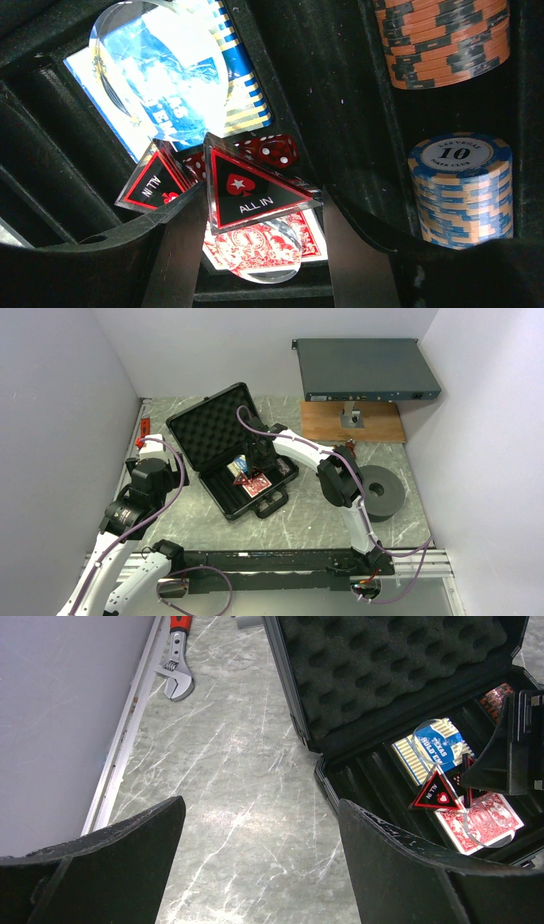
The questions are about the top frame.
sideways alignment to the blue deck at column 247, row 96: Left: 0.8 cm.
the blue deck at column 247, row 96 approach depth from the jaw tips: 2.1 cm.
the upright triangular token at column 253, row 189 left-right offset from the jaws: Left: 0.5 cm.
